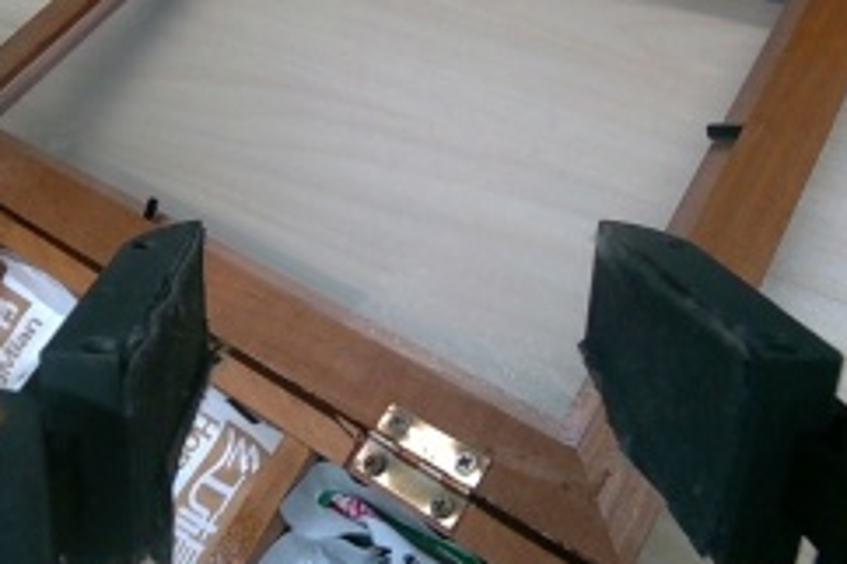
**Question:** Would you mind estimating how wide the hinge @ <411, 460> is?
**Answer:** About 1.5 cm.

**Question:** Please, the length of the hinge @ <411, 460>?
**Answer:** Around 2.4 cm long.

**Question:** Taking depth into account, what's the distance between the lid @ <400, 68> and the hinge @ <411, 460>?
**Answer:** Close to 15.2 cm.

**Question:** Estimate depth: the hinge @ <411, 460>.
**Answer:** I'd estimate 15.2 cm.

